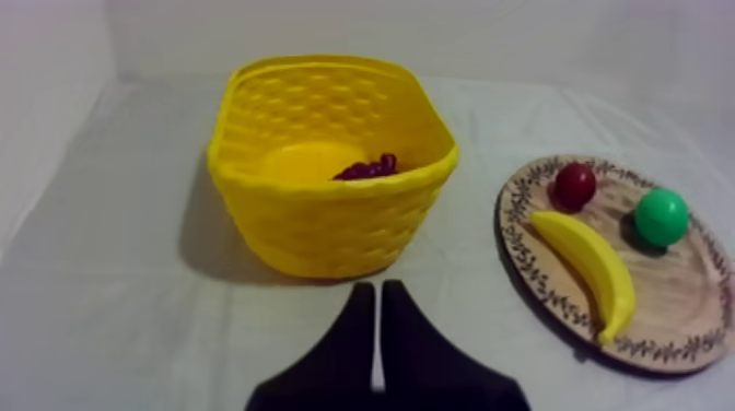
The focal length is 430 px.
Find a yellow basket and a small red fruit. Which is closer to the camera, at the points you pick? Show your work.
Yellow basket: at (327, 224), depth ≈ 29.2 cm
Small red fruit: at (574, 184), depth ≈ 42.6 cm
Compare the depths: 29.2 < 42.6
Closer to the camera: yellow basket
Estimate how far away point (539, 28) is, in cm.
65.0
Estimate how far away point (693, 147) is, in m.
0.622
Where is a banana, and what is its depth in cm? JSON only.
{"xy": [591, 268], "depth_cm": 35.3}
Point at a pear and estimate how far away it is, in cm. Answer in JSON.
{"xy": [662, 215], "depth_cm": 37.5}
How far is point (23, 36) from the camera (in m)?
0.351
